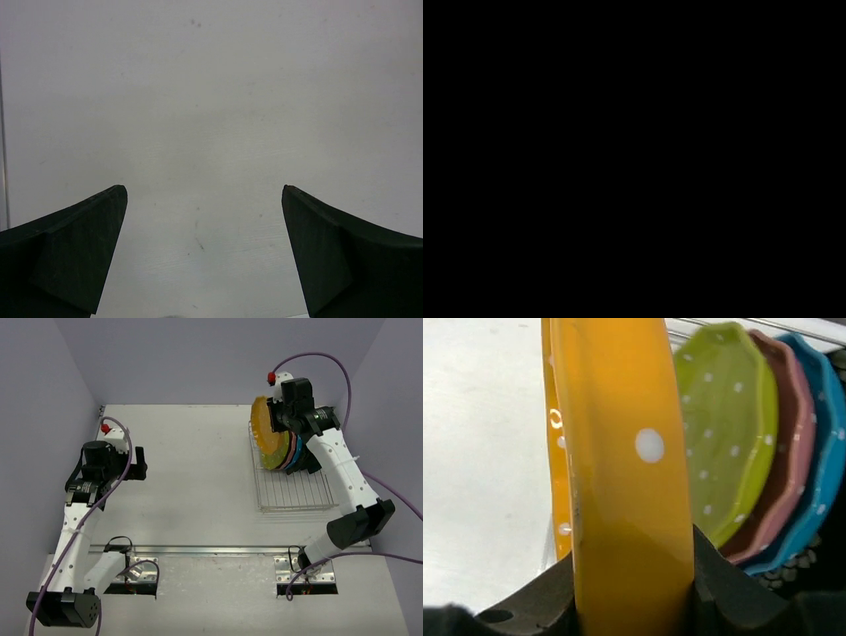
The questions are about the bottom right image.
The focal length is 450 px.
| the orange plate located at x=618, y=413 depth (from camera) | 8.6 centimeters |
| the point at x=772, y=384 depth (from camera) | 28.2 centimeters |
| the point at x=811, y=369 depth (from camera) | 29.7 centimeters |
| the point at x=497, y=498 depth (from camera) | 44.0 centimeters |
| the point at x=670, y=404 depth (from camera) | 9.0 centimeters |
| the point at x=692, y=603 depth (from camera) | 9.0 centimeters |
